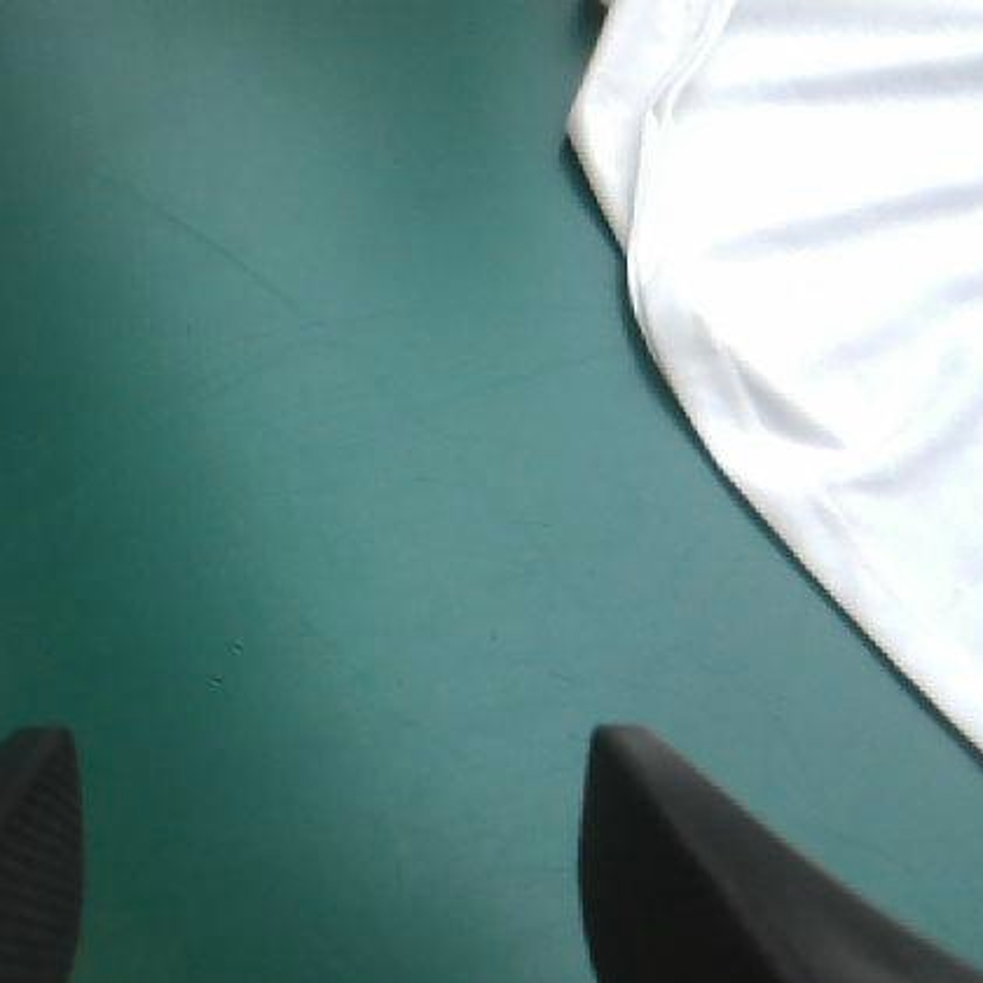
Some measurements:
- How far forward of the tool tip is the T-shirt at column 876, row 307, along the tool axis? A rough figure will do.
- 317 millimetres.
- What lateral correction lines the TCP up with the T-shirt at column 876, row 307? A rough figure will do.
- 200 millimetres right.
